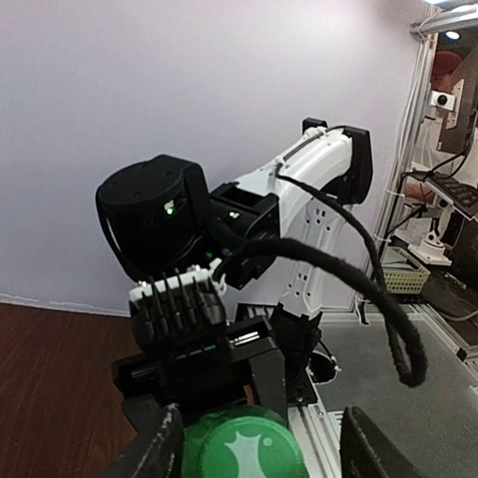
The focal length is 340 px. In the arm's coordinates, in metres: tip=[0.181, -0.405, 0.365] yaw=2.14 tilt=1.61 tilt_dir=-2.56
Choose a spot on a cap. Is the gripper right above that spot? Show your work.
Cap: at (244, 448)
Going straight down, the gripper lands at: (260, 428)
Error right in the image ~ -0.004 m
Error up in the image ~ -0.007 m
Image right, in the arm's axes = (cos(yaw), sin(yaw)) = (cos(2.14), sin(2.14)) = (-0.539, 0.842)
Image up, in the arm's axes = (-sin(yaw), cos(yaw)) = (-0.842, -0.539)
Move = error right * image right + error up * image up = -0.004 * (-0.539, 0.842) + (-0.007) * (-0.842, -0.539) = (0.008, 0.000) m
Target = tip + move = (0.181, -0.405) + (0.008, 0.000) = (0.189, -0.405) m
Length of the move = sqrt(0.008**2 + 0.000**2) = 0.008 m
Lined up (within 0.02 m)? 0.008 < 0.02, so yes
